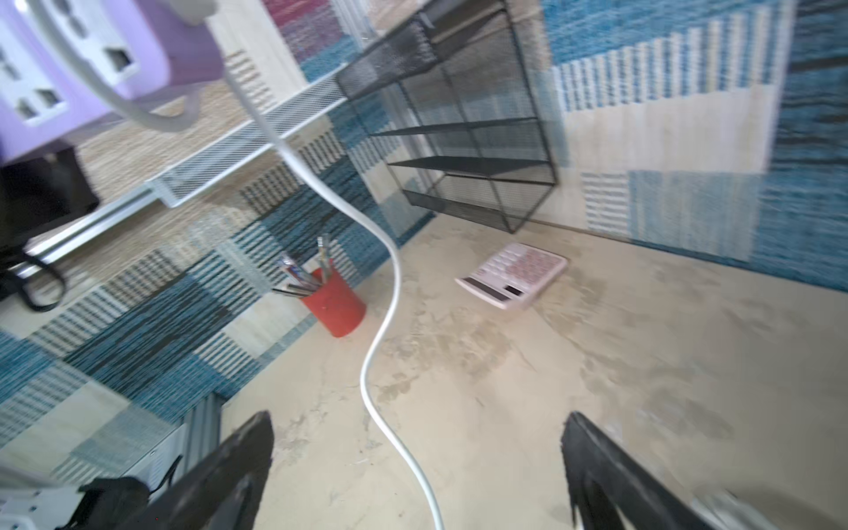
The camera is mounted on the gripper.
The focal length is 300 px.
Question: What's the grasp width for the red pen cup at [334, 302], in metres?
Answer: 0.111 m, roughly.

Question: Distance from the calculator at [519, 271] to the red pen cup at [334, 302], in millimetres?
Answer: approx 352 mm

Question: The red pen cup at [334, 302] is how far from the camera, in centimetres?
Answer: I'd say 58.8 cm.

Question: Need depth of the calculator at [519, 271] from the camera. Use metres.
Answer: I'd estimate 0.489 m.

